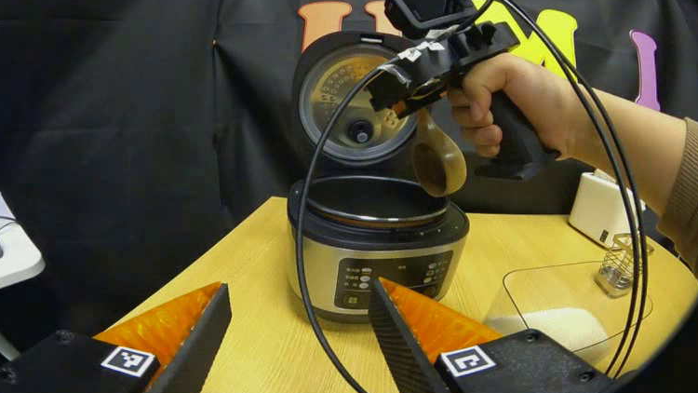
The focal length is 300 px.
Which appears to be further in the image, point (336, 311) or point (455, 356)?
point (336, 311)

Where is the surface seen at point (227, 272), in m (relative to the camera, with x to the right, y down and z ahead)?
(-0.176, 0.133, 0.401)

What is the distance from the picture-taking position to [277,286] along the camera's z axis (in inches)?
15.23

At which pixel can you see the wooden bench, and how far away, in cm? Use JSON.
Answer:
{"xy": [272, 375], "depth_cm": 22.5}

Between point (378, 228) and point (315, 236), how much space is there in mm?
61

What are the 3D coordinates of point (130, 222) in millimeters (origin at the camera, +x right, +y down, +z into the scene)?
(-589, 100, 646)

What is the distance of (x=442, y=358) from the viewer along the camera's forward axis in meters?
0.079

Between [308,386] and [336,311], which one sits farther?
[336,311]

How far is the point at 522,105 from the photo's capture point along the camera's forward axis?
0.621 feet

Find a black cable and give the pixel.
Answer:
[300, 254]

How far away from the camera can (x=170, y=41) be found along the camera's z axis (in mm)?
599

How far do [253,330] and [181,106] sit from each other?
27.73 inches

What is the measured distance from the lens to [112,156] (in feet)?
1.863

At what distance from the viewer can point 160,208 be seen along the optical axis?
710 millimetres

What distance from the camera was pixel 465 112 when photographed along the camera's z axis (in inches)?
8.72

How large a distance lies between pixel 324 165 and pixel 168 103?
1.797ft

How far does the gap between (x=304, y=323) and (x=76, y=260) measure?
706 mm

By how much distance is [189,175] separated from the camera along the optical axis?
2.497 feet

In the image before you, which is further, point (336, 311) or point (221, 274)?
point (221, 274)
